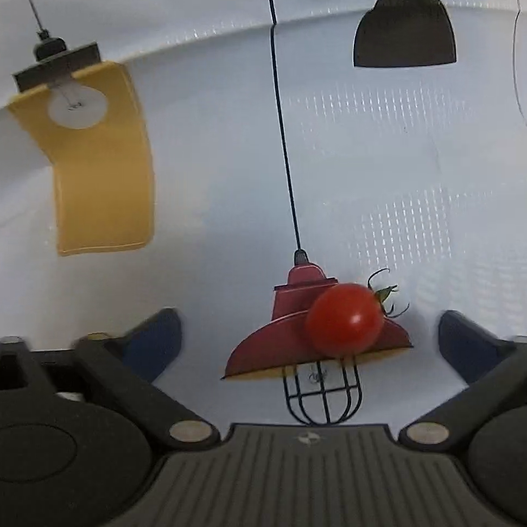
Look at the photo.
How far would I have to move to get from the white printed cloth seen at (376, 157) to the red cherry tomato seen at (345, 319) in a straight line?
8.5 cm.
Give your best guess for how wide the red cherry tomato is.
2.9 cm.
